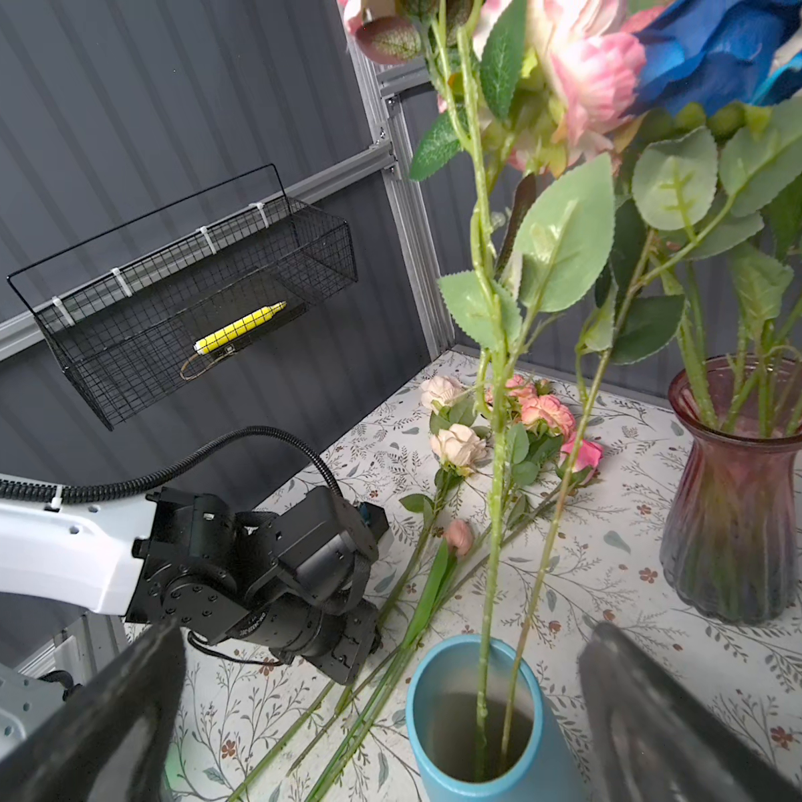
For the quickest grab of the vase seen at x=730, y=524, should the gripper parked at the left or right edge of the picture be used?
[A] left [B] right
[B] right
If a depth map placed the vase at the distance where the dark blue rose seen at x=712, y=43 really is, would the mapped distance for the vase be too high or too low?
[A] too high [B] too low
[B] too low
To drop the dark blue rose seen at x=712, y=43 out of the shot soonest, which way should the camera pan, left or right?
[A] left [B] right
[A] left
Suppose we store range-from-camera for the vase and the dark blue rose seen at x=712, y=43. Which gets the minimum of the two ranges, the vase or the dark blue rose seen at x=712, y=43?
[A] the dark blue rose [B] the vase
[A] the dark blue rose
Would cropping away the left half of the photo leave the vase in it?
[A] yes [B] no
[A] yes
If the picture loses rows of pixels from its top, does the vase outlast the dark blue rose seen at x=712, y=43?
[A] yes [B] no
[A] yes
